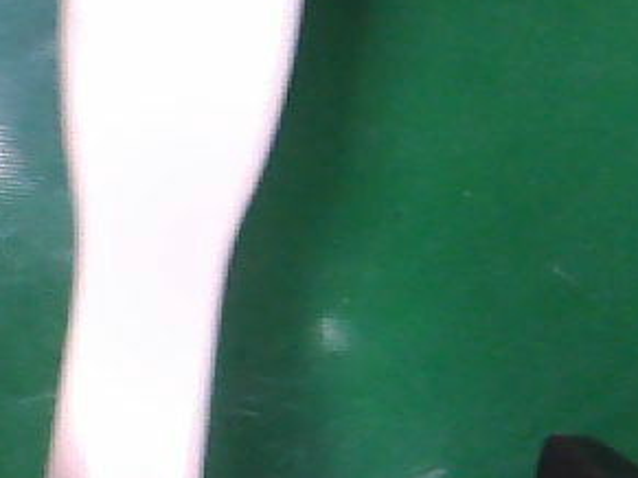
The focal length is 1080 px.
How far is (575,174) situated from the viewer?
239mm

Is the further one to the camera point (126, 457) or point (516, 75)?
point (516, 75)

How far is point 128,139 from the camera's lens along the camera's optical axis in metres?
0.171

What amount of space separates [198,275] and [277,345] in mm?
66

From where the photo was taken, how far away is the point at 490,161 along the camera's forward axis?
0.777 feet

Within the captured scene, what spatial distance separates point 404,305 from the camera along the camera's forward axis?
237 millimetres

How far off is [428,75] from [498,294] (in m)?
0.049

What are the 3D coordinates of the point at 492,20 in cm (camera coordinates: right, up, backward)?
(3.6, 4.6, -23.5)

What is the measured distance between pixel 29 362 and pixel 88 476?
70mm

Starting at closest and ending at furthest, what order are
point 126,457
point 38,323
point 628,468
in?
1. point 628,468
2. point 126,457
3. point 38,323

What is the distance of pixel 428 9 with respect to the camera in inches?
9.17

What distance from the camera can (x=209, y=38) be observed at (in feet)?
0.552

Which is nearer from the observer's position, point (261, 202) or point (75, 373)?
point (75, 373)

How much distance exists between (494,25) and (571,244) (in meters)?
0.049

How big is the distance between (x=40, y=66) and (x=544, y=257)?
11.5 centimetres

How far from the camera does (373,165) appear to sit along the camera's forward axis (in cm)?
23.3

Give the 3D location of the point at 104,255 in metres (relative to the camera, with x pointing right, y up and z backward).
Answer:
(-0.034, -0.003, -0.172)

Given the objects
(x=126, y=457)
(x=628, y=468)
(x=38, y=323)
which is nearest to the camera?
(x=628, y=468)

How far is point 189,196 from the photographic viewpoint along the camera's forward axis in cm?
17.1

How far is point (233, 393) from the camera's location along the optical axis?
235mm

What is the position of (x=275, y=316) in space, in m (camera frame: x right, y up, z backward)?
(-0.009, -0.017, -0.234)

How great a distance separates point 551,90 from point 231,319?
83 mm

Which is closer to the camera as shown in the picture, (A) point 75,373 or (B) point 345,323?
(A) point 75,373
